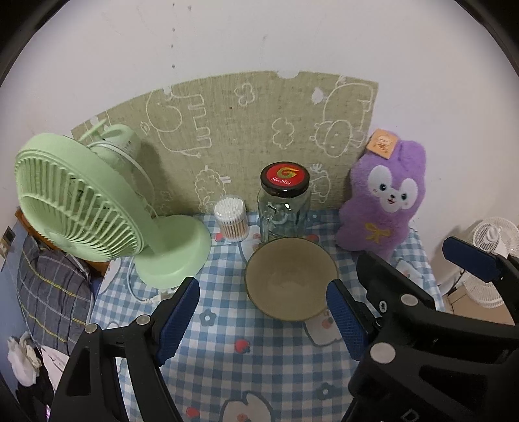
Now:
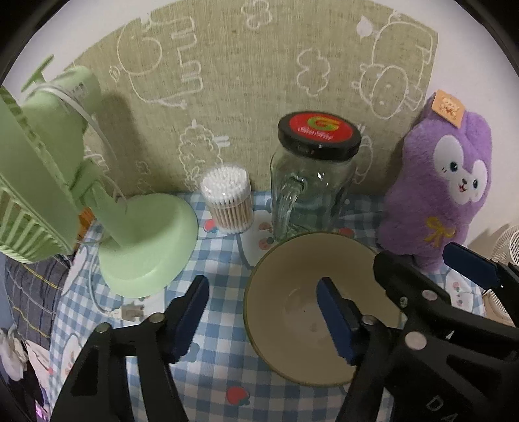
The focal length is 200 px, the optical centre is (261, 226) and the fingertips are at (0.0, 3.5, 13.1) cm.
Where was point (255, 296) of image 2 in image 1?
[251, 279]
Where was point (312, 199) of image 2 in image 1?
[281, 218]
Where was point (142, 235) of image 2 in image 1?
[172, 244]
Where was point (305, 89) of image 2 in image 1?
[278, 145]
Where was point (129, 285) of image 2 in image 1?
[165, 278]
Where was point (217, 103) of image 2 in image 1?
[221, 155]
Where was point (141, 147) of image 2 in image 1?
[165, 181]
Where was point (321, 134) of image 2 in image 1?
[284, 181]
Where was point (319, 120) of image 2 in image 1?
[285, 170]
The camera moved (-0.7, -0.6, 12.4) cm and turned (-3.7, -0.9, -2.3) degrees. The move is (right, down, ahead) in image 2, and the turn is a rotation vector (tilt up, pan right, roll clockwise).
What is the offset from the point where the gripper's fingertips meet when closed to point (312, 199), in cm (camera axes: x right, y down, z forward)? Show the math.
Same point in image 1: (281, 218)
Lens distortion: small
Without the rotation = (281, 218) rotated by (3.7, 0.9, 2.3) degrees = (285, 206)
Parallax in x = 285 - 312 = -27 px
Pixels from centre = 285 - 261 = 24 px
Depth = (focal length × move right - pixels from centre × move ahead) / parallax = (200 × (-0.7) - 24 × 12.4) / (-27) = (-140 - 297.6) / (-27) = -437.6 / (-27) = 16.2 cm
Right of the camera ≈ 4.3 cm
Down from the camera ≈ -2.3 cm
From the fingertips = (right, down, depth) - fingertips = (4.3, -2.3, 16.2) - (0.0, 3.5, 13.1) = (4.3, -5.8, 3.1) cm
Is that point where the fingertips would close? no
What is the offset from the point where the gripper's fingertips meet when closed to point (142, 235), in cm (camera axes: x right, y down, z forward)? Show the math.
Same point in image 1: (172, 244)
Lens distortion: too large to triangulate
Depth by eye ≈ 23.1 cm
Right of the camera ≈ -15.7 cm
Down from the camera ≈ 1.1 cm
From the fingertips = (right, down, depth) - fingertips = (-15.7, 1.1, 23.1) - (0.0, 3.5, 13.1) = (-15.7, -2.4, 10.0) cm
Is that point where the fingertips would close? no
